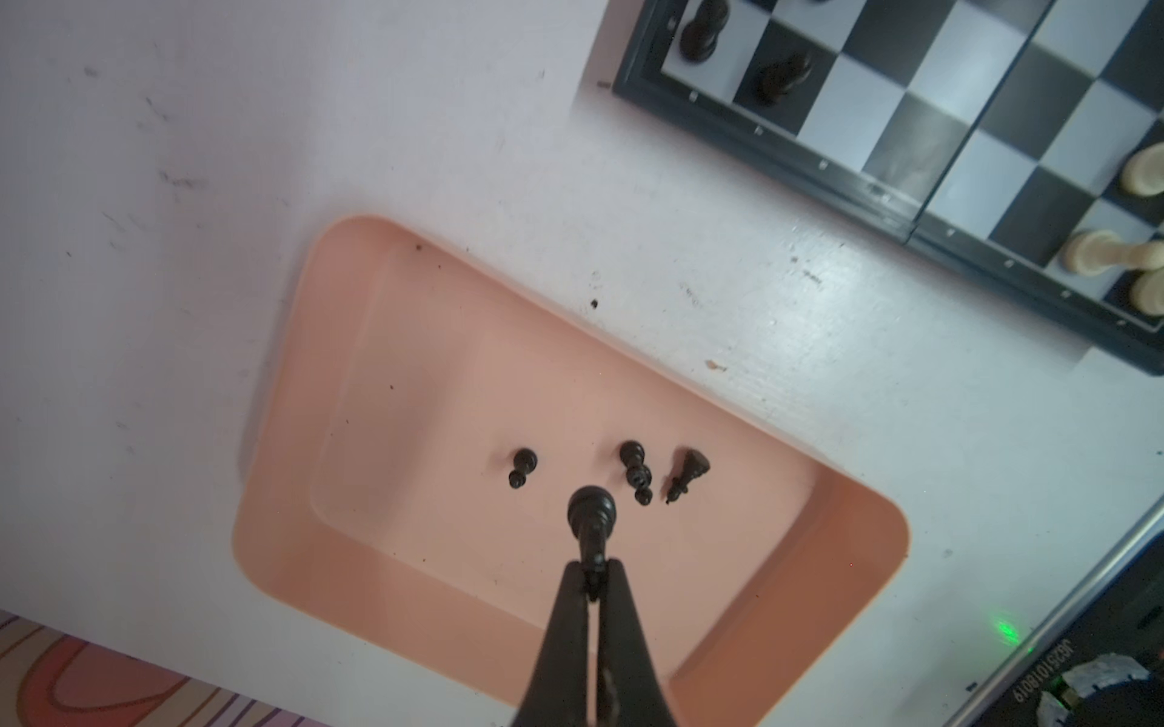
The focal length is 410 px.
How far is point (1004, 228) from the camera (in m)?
0.156
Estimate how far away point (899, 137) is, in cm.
14.9
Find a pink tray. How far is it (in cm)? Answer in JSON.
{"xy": [434, 372], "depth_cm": 20.3}
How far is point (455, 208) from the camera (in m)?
0.184
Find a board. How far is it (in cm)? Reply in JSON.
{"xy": [964, 122], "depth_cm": 14.6}
